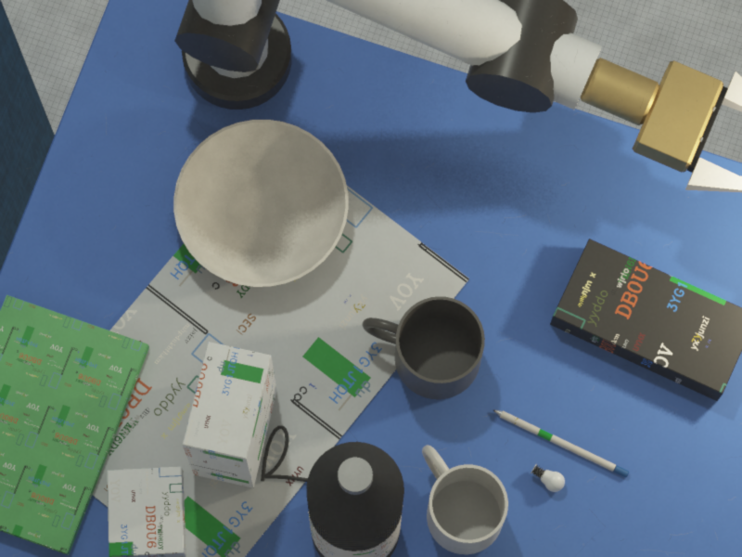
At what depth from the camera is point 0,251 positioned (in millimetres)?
3127

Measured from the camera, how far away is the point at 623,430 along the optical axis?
7.557 ft

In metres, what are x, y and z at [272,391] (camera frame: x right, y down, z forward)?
(-0.097, 0.111, 2.254)

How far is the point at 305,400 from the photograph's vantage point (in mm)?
2307

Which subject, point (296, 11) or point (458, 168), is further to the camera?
point (296, 11)

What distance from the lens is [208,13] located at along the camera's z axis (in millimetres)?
2201

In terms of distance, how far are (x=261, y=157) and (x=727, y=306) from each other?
50.0 cm

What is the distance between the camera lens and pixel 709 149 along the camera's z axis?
335.8cm

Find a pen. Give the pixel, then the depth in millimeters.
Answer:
[562, 443], 2292 millimeters

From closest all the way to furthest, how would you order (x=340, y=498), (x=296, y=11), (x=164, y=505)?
1. (x=340, y=498)
2. (x=164, y=505)
3. (x=296, y=11)

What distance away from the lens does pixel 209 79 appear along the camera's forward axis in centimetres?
236.1

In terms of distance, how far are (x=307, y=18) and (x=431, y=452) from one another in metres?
1.312

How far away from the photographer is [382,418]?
7.563 ft

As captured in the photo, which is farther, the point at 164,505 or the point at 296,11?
the point at 296,11

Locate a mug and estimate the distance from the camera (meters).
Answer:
[434,346], 2.318 meters

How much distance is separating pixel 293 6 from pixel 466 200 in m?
1.118

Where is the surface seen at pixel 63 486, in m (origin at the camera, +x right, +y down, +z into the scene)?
(-0.305, 0.206, 2.268)

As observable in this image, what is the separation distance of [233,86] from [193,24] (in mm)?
144

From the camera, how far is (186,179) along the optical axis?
2.331 m
